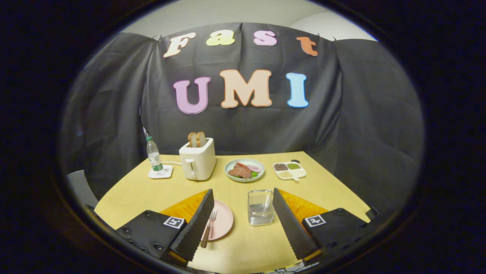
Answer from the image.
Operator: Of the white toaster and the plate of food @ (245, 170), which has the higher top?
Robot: The white toaster.
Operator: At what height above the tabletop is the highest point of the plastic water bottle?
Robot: 20.7 cm.
